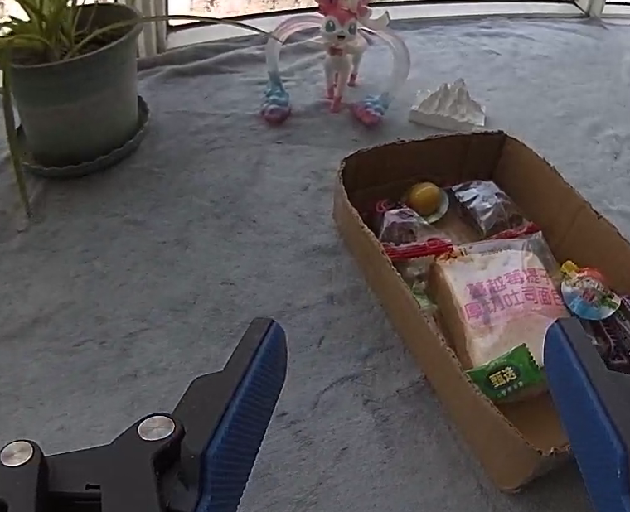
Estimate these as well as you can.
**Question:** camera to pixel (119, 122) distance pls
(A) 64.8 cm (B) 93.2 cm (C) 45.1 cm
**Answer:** (C) 45.1 cm

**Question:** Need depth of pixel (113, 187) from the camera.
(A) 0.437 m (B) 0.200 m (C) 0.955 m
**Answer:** (A) 0.437 m

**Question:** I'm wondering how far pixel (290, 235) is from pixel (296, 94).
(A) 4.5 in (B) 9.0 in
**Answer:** (B) 9.0 in

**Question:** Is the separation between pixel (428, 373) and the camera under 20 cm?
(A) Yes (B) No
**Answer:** (B) No

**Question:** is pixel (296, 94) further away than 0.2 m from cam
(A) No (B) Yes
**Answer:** (B) Yes

